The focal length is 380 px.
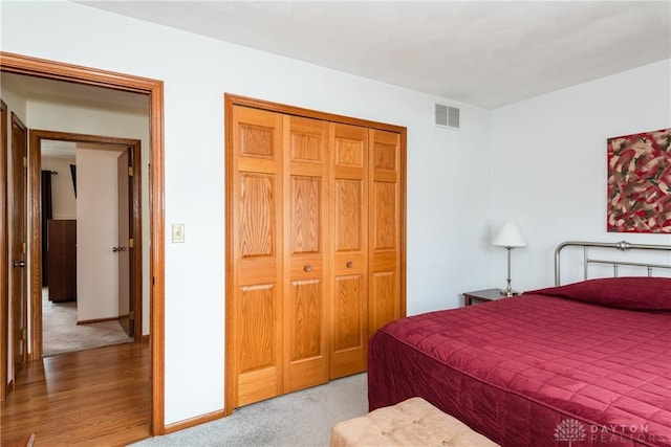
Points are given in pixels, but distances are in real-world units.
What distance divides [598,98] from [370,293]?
8.26 feet

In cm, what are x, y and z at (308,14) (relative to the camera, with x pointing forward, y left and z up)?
(215, 15, 119)

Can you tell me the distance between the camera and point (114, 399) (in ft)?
9.01

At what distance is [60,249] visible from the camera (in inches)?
241

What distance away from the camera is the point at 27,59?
1.93 meters

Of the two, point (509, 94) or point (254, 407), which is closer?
point (254, 407)

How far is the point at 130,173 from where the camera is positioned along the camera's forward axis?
4109 millimetres

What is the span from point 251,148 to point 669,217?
10.0 feet

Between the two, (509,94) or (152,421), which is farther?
(509,94)

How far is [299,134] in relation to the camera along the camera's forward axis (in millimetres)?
2824

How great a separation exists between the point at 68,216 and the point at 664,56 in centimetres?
898

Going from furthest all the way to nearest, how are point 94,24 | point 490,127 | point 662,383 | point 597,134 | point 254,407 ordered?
1. point 490,127
2. point 597,134
3. point 254,407
4. point 94,24
5. point 662,383

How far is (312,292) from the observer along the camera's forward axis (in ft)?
9.53

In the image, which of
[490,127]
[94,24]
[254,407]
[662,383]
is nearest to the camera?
[662,383]

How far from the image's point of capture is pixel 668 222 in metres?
2.76

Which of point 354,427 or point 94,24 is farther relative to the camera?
point 94,24

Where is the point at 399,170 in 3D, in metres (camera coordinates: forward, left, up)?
(3.35, -0.57, 0.47)

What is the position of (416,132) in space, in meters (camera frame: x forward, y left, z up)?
(3.46, -0.74, 0.83)

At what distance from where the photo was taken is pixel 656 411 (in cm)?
116

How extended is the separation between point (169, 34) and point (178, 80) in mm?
274

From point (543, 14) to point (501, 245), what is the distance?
2.01 metres

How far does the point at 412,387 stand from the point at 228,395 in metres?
1.31

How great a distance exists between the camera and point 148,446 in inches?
84.7
